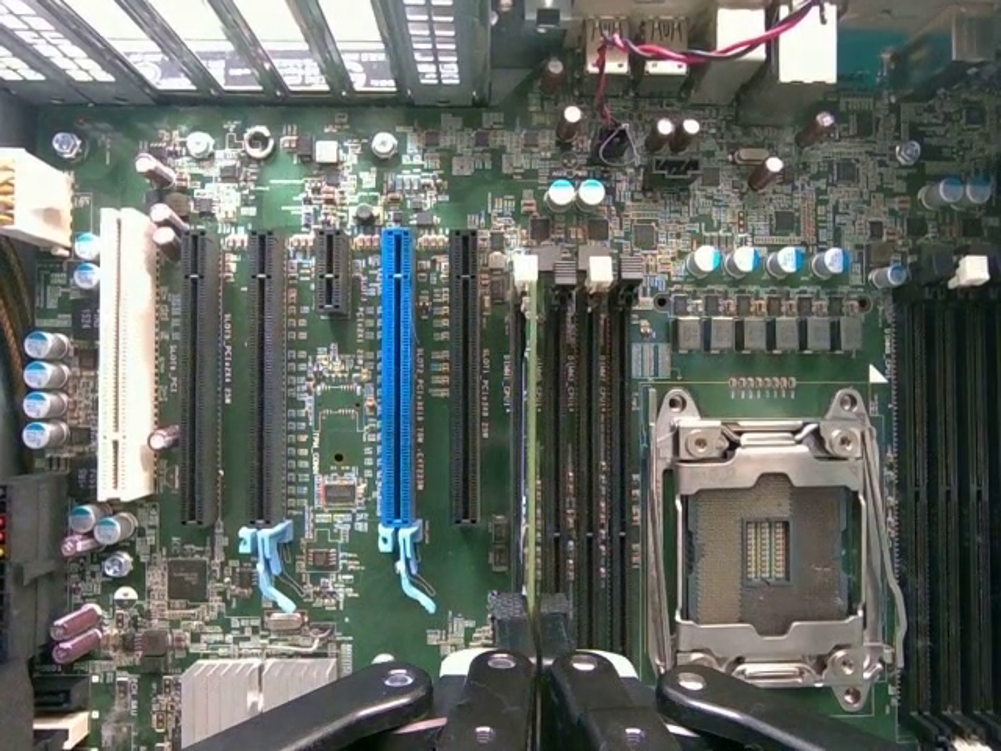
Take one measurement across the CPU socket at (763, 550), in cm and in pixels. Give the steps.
Physical span ≈ 7.9 cm
Opposite edges: (648, 550), (887, 550)
Span in the image = 887 - 648 = 239 px
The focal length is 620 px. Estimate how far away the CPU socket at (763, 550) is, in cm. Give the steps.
Distance from the camera = focal length · physical span / span in the image = 620 · 7.9 / 239 = 20.5 cm
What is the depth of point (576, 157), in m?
0.20
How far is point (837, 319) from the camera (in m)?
0.20
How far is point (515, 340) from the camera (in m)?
0.20
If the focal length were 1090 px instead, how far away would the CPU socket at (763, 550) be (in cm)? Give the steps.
Distance from the camera = focal length · physical span / span in the image = 1090 · 7.9 / 239 = 36.0 cm
